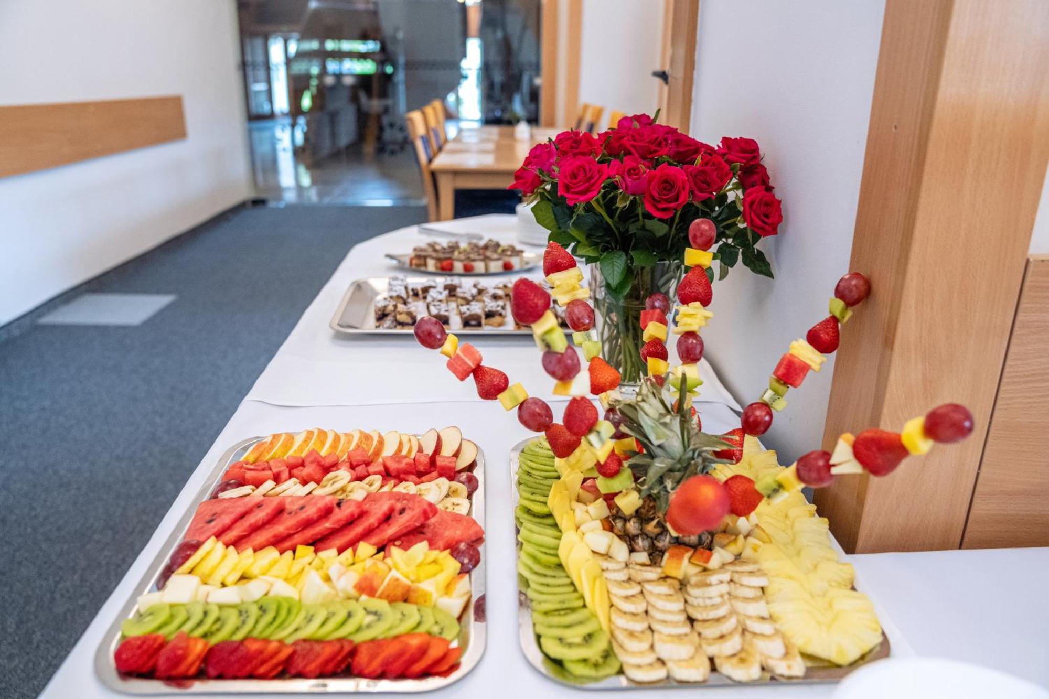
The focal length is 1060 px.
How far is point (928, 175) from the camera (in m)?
1.04
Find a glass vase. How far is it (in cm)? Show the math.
Position in the image: (629, 316)
Edge pixels: (622, 387), (644, 267)
Size in the image = √((644 − 622)² + (387 − 267)²) = 122 px
Real size ≈ 17.3 cm
Depth = focal length × real size ÷ size in the image = 1060 × 17.3 ÷ 122 = 150.3 cm
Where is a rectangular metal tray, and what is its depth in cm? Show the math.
Position in the image: (289, 685)
Edge pixels: (104, 635), (481, 616)
Size in the image = √((481 − 104)² + (635 − 616)²) = 377 px
Real size ≈ 35.1 cm
Depth = focal length × real size ÷ size in the image = 1060 × 35.1 ÷ 377 = 98.7 cm
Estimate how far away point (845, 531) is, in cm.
118.1
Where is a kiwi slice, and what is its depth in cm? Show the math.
Position in the image: (574, 645)
Edge pixels: (539, 646), (607, 643)
Size in the image = √((607 − 539)² + (646 − 643)²) = 68 px
Real size ≈ 6.4 cm
Depth = focal length × real size ÷ size in the image = 1060 × 6.4 ÷ 68 = 99.8 cm
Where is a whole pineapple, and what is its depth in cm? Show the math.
Position in the image: (660, 466)
Edge pixels: (655, 562), (666, 382)
Size in the image = √((666 − 655)² + (562 − 382)²) = 180 px
Real size ≈ 19.0 cm
Depth = focal length × real size ÷ size in the image = 1060 × 19.0 ÷ 180 = 111.9 cm
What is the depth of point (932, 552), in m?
1.18
